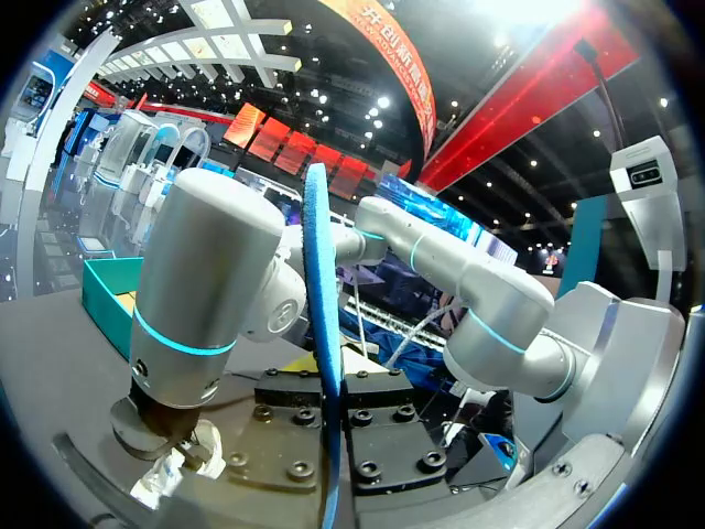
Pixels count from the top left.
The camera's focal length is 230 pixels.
viewer distance to pixel (535,202) ... 4.52 m
depth of pixel (257,129) ... 6.06 m
pixel (160,194) depth (from camera) ... 3.86 m
